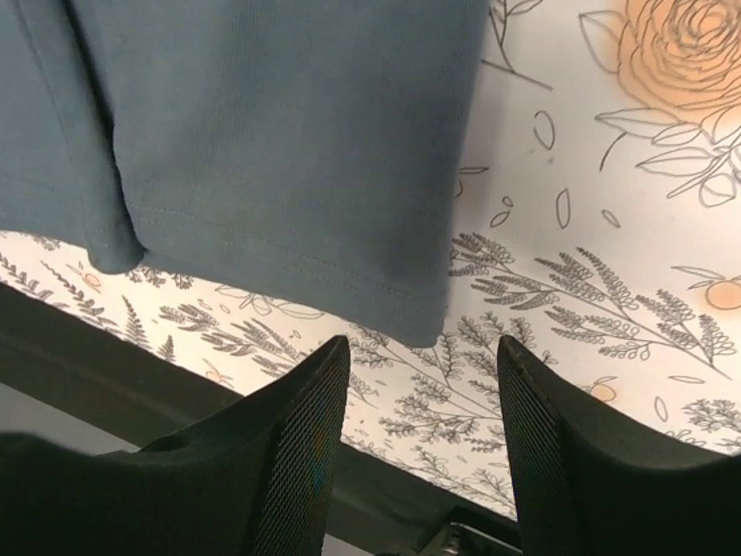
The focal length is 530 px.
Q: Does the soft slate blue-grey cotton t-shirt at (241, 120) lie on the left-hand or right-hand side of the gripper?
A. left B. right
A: A
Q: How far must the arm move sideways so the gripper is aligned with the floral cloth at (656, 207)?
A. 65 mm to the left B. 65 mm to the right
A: B
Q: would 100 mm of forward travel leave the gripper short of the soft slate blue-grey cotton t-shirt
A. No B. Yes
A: A
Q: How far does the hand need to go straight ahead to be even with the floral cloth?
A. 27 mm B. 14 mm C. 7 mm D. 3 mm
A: A
